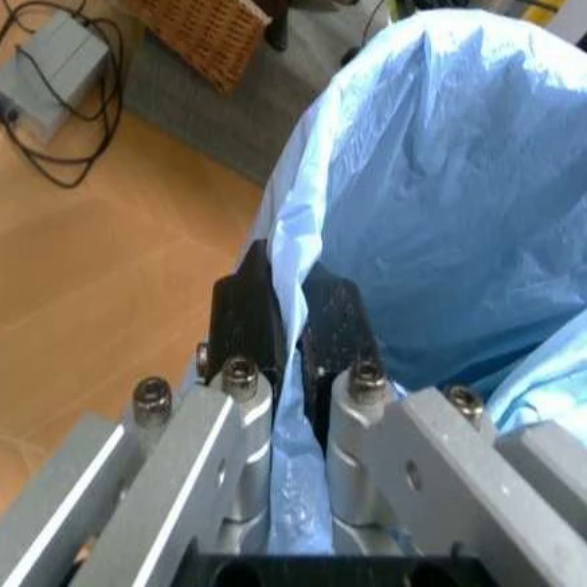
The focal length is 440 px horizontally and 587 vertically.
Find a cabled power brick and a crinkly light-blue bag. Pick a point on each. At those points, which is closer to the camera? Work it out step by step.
Cabled power brick: pixel (67, 53), depth ≈ 93.5 cm
Crinkly light-blue bag: pixel (480, 173), depth ≈ 17.2 cm
Depths: 17.2 < 93.5
Closer: crinkly light-blue bag
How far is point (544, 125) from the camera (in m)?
0.16
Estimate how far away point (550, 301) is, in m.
0.19
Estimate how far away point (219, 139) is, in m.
1.03
